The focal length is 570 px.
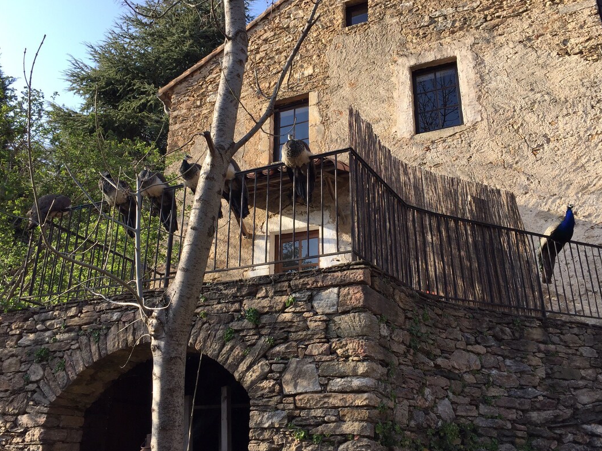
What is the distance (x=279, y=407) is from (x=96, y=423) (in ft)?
9.77

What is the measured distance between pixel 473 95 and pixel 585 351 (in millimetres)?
3807

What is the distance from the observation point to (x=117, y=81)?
15.5 meters

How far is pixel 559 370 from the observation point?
5.75 metres

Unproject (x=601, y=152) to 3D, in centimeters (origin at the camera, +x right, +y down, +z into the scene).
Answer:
(372, -91, 709)

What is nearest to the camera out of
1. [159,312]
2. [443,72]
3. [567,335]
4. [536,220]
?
[159,312]

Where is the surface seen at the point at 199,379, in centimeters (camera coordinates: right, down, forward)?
(-124, 189, 705)

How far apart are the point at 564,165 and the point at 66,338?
20.2 feet

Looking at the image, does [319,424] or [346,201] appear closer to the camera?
[319,424]

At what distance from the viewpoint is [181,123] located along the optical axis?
385 inches

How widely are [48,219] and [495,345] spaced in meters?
5.09

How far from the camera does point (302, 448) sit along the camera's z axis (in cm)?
429

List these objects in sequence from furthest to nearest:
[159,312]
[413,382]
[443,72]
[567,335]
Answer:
[443,72], [567,335], [413,382], [159,312]

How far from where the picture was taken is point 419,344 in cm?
507

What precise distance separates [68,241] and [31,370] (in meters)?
1.43

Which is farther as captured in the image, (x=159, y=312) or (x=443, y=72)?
(x=443, y=72)

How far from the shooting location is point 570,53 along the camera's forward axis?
765 cm

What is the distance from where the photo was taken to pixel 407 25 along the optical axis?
28.7 ft

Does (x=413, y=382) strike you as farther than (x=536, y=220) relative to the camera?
No

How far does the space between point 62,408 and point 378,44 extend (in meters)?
6.58

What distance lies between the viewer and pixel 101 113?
13915 mm

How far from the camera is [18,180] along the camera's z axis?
8.74m

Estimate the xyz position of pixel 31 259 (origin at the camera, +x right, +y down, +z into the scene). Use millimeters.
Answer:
(-4248, 534, 9095)
